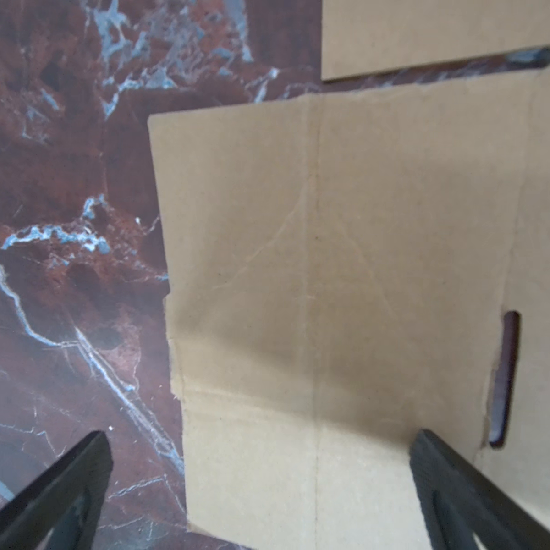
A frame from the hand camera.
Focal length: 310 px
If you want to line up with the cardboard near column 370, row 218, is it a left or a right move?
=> I'm going with right.
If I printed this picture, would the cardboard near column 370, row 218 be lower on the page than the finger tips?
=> No.
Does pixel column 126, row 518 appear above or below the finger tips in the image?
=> Pixel column 126, row 518 appears below the finger tips in the image.
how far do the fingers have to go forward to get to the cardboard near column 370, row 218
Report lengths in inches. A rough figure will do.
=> About 1 inch.
